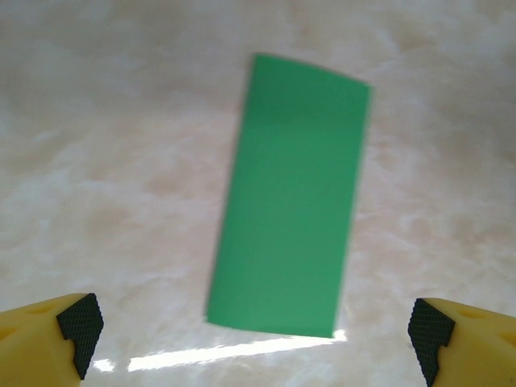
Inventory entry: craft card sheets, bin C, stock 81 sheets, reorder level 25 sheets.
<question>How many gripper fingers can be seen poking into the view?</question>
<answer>Two fingers</answer>
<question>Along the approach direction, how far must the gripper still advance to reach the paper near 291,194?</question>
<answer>14.3 cm</answer>
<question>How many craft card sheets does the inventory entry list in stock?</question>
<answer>81 sheets</answer>
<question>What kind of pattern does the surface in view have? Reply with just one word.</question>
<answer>Marbled</answer>
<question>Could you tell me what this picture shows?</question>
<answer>A flat green rectangular piece lies on a pale, marbled surface, with yellow gripper fingers with dark pads at the lower corners.</answer>
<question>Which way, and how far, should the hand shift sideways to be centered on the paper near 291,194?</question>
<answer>right: 2.7 cm</answer>
